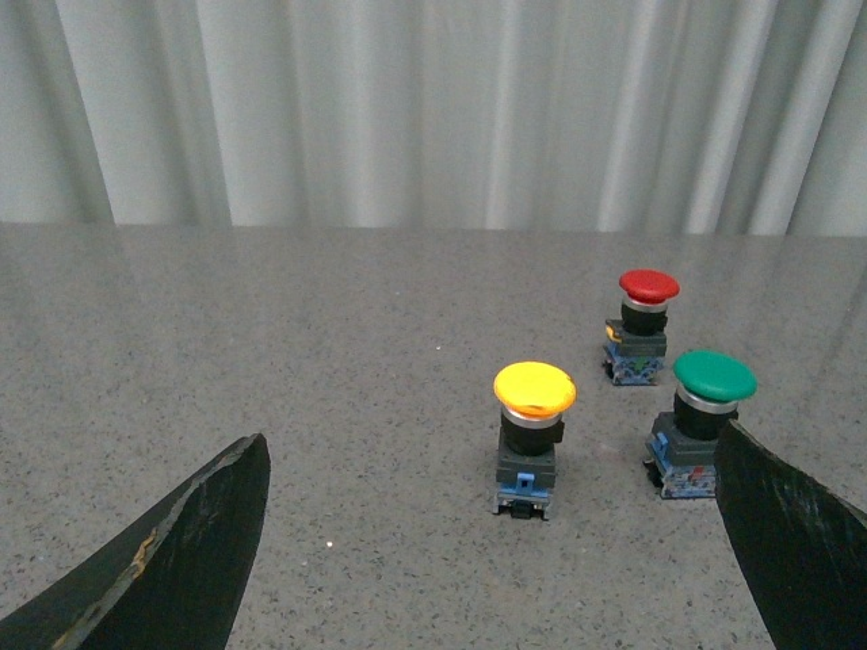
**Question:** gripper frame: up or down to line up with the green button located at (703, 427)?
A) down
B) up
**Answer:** A

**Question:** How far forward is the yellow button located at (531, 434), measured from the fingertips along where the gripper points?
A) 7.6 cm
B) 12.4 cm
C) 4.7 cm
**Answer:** B

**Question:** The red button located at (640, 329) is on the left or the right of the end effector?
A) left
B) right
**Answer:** B

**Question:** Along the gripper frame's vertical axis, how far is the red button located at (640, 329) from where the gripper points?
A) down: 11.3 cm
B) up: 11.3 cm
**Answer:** A

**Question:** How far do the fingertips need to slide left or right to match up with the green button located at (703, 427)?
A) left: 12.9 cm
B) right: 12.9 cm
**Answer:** B

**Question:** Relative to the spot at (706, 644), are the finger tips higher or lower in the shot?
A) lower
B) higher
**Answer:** B

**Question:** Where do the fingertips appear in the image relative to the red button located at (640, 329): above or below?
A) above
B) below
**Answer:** B

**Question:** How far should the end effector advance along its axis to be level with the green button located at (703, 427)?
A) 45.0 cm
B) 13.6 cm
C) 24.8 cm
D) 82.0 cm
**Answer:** B

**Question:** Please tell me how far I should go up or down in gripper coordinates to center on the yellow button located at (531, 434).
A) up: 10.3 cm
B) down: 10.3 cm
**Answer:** B

